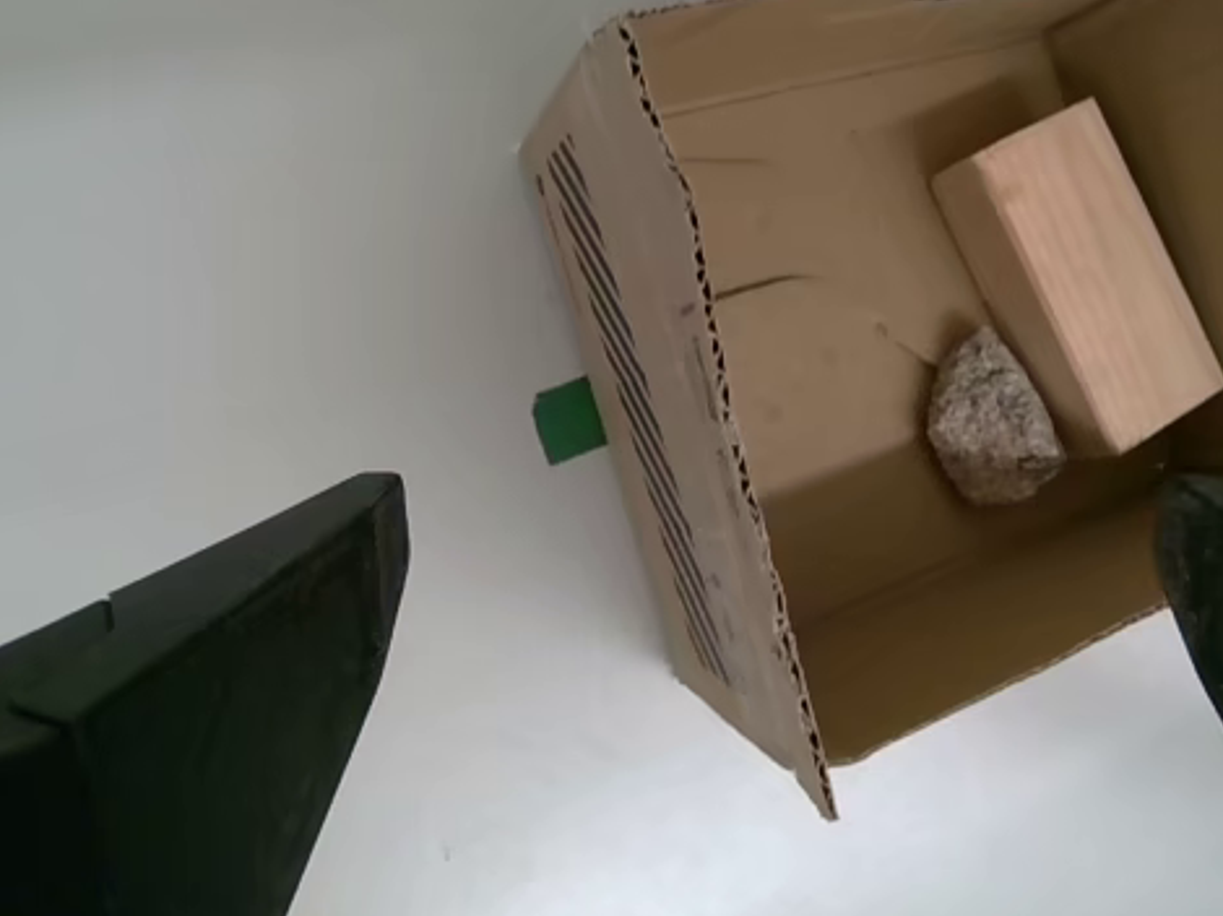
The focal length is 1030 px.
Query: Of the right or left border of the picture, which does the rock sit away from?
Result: Left.
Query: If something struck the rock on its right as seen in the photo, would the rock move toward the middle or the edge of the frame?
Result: The middle.
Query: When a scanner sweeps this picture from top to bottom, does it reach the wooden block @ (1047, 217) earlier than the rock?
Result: Yes.
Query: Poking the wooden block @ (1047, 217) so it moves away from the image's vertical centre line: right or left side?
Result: Left.
